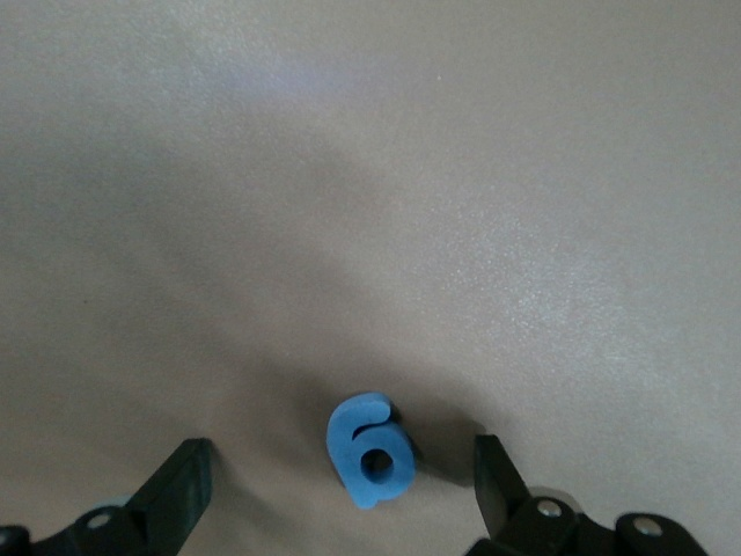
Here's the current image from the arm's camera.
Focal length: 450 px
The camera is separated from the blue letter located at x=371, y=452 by 14.4 centimetres.
